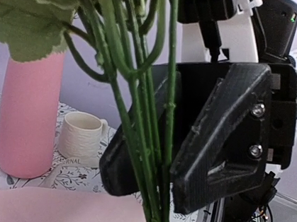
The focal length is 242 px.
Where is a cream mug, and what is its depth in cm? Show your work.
Pixel: (81, 136)
Edges: (60, 131), (100, 140)
Size in the image = √((100 − 60)² + (140 − 131)²) = 41 px
Physical size ≈ 9.2 cm
Depth = focal length × physical size ÷ size in the image = 242 × 9.2 ÷ 41 = 54.3 cm
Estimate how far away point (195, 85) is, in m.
0.13
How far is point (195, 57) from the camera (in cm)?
14.9
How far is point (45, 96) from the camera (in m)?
0.37
